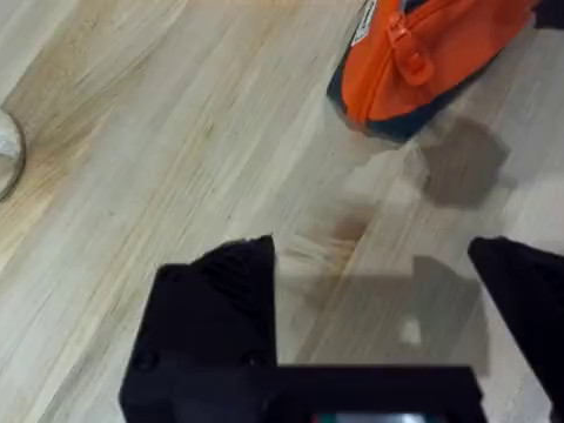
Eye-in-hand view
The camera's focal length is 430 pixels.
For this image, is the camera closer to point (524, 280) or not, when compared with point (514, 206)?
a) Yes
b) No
a
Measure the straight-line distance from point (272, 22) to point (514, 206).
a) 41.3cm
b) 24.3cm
b
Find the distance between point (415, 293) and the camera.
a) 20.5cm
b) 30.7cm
b
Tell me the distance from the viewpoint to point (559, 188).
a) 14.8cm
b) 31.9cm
b
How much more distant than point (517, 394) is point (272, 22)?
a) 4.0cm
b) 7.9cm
b
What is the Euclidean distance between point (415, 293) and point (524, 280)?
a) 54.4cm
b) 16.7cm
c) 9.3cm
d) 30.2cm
b
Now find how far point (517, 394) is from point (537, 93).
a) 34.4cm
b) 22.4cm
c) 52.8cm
b
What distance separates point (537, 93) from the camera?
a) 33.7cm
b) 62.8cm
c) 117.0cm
a
